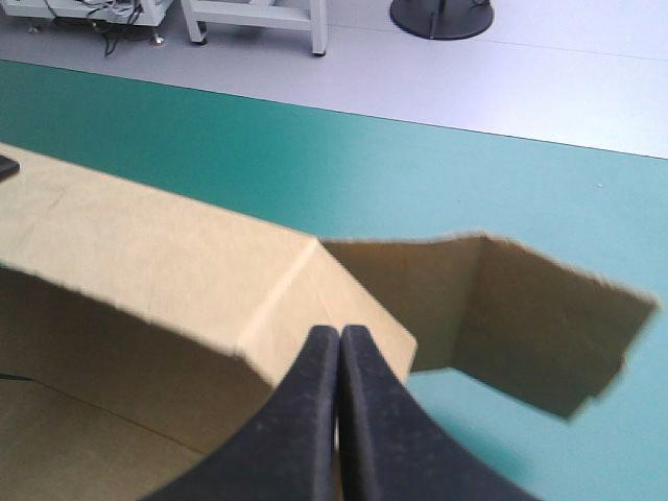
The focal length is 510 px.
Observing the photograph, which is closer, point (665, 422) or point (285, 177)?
point (665, 422)

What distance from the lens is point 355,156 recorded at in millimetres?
726

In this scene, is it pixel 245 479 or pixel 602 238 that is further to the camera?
pixel 602 238

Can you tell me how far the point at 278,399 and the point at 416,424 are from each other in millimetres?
23

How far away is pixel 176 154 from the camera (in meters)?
0.73

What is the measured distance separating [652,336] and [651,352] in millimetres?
19

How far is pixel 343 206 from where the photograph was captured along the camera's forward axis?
66.2 cm

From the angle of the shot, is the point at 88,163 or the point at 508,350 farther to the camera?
the point at 88,163

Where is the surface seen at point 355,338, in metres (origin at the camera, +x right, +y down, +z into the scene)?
(0.005, 0.024, 0.109)

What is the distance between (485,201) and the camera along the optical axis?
0.67 meters

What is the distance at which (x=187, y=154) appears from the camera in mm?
731

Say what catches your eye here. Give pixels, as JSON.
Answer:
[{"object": "wall", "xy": [136, 262]}]

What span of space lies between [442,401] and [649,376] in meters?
0.21

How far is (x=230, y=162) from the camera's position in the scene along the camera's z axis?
720 millimetres

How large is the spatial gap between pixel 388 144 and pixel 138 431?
1.580ft

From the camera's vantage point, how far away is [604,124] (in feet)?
7.29

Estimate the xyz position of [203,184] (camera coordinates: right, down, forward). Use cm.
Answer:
(-17.4, -5.6, 69.0)

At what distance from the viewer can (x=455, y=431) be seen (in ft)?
1.57
